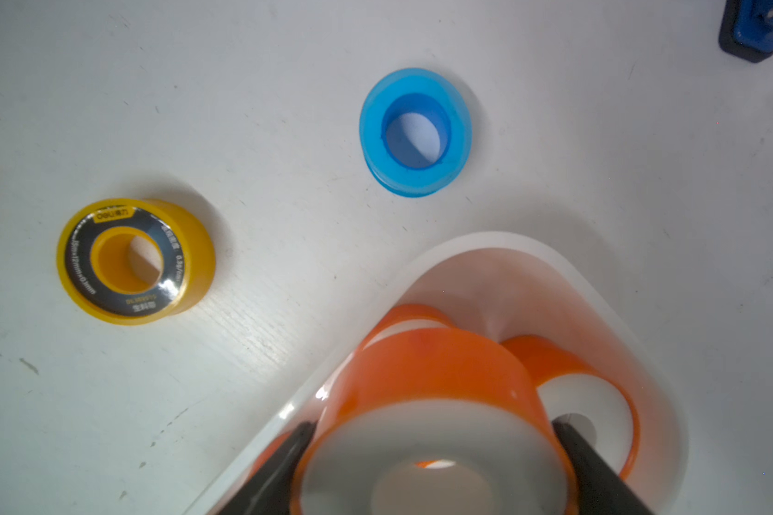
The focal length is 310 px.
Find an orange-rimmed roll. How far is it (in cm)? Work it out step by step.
Location: (433, 394)
Edge pixels: (315, 434), (554, 434)
Size in pixels = 554 − 315 = 239 px
Actual size ≈ 5.4 cm
Distance from the camera = focal length × actual size ÷ size in pixels = 310 × 5.4 ÷ 239 = 7.0 cm
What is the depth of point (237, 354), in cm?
16.9
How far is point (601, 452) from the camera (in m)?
0.148
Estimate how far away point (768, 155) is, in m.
0.210
